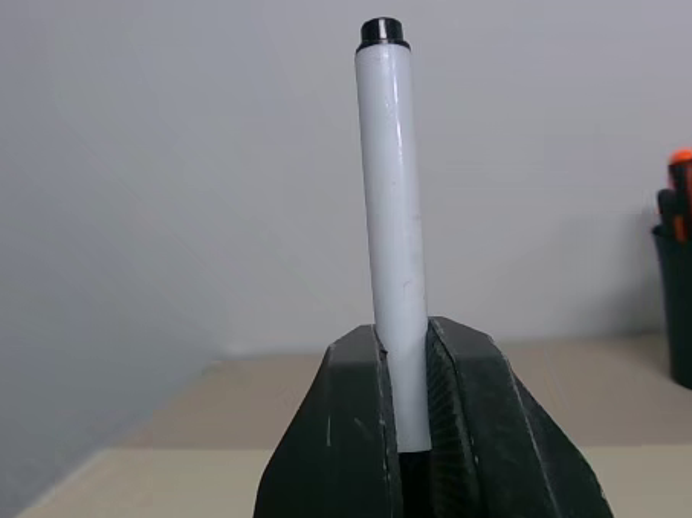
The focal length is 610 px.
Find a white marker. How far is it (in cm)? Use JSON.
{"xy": [384, 77], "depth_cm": 9.6}
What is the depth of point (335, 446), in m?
0.066
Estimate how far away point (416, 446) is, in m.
0.088
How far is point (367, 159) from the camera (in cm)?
9.8
